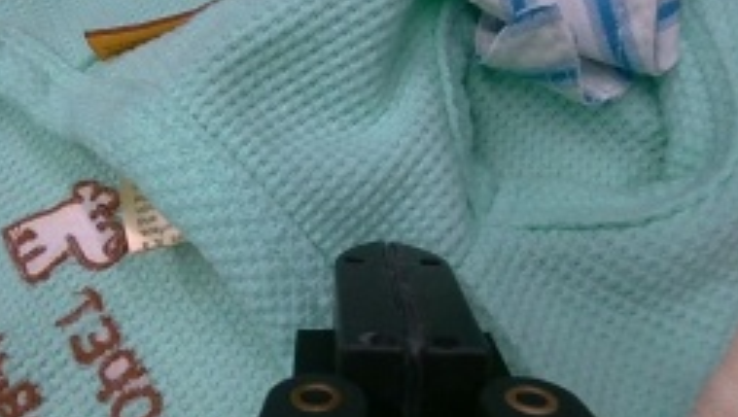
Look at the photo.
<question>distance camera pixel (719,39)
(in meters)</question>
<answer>0.135 m.</answer>
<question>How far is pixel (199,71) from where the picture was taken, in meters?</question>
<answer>0.110 m.</answer>
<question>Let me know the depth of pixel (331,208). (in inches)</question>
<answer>4.2 in.</answer>
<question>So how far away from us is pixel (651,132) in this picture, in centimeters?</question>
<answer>13.1 cm.</answer>
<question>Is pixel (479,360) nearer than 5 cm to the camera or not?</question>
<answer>No.</answer>
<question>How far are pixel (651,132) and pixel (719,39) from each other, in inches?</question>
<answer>1.0 in.</answer>
